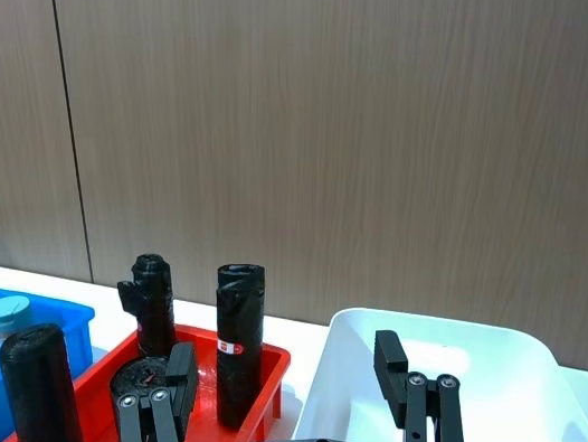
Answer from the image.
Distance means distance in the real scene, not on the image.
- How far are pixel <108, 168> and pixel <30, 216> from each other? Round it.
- Estimated: 19 centimetres.
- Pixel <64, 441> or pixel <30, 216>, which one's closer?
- Pixel <64, 441>.
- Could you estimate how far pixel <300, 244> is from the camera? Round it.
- Close to 61 centimetres.
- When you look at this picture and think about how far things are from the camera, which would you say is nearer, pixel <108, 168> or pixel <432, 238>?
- Going with pixel <432, 238>.
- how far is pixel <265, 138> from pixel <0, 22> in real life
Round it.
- About 44 centimetres apart.
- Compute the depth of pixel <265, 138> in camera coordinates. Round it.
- I'd estimate 58 centimetres.
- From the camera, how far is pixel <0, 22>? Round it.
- It's about 63 centimetres away.
